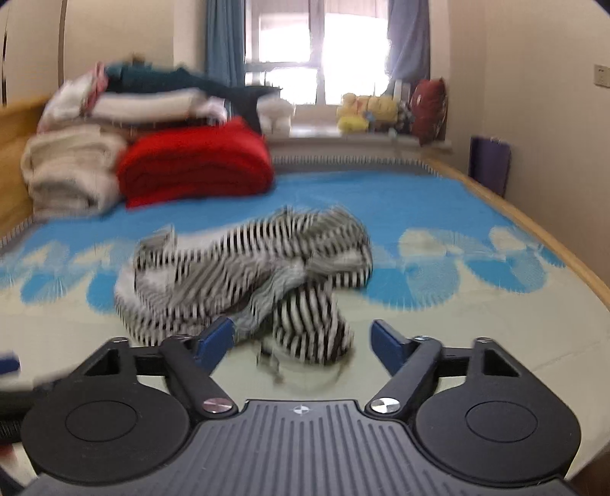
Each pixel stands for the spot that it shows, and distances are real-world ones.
direct distance pixel <498, 121>–pixel <508, 127> ... 8.6 cm
3D distance between pixel <395, 100> and pixel <536, 284> ... 128.8 cm
pixel <535, 183> depth ... 97.4 cm
pixel <508, 127> depth estimate ... 108.9 cm
camera depth of pixel <395, 100> ... 139.6 cm
point-to-point distance pixel <443, 220>–pixel <460, 216> ... 8.8 cm
